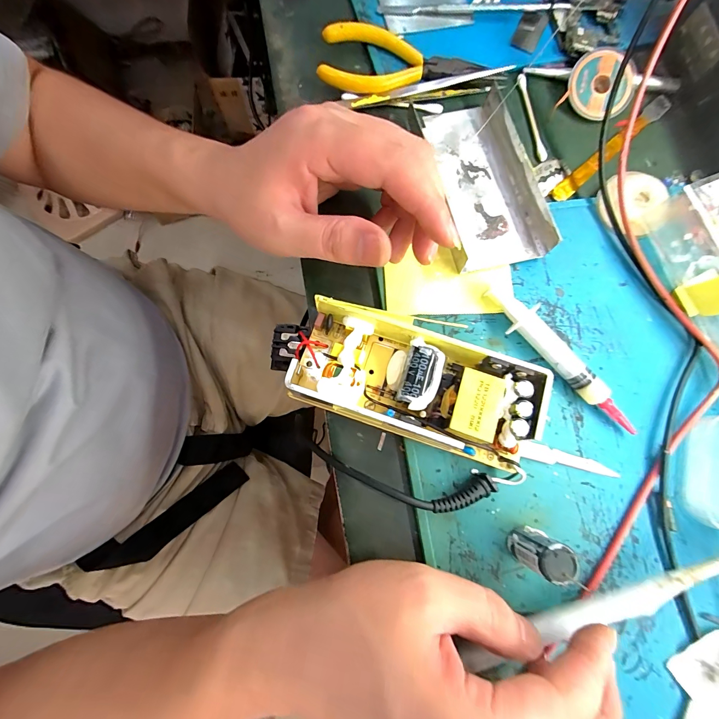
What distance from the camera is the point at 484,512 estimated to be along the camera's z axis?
184 mm

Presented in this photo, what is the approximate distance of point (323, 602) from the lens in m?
0.14

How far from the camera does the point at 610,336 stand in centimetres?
20.6

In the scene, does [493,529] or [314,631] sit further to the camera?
[493,529]

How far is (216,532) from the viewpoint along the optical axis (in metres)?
0.39

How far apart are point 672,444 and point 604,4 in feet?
1.05

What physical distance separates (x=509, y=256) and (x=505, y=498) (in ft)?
0.48

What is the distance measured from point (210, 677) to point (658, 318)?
0.31 m

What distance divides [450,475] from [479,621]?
2.57 inches

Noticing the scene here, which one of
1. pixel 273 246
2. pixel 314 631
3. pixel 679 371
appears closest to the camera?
pixel 314 631

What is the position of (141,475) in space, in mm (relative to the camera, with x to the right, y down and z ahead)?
(-196, 105, 297)

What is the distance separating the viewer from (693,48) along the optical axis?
220 mm

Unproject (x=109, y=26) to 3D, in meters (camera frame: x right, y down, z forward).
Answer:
(-0.836, -1.114, 1.101)

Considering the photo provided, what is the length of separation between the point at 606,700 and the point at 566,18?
1.359 ft

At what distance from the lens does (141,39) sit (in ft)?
3.63

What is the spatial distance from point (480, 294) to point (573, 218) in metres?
0.09

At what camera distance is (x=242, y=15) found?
0.88 m

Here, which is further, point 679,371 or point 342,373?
point 679,371

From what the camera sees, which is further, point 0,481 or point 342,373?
point 0,481

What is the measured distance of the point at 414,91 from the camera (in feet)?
0.77

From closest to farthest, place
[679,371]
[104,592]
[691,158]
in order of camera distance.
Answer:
[679,371], [691,158], [104,592]

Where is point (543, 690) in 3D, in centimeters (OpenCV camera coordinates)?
(6.7, 12.0, 12.0)

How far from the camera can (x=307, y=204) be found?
17.0 centimetres
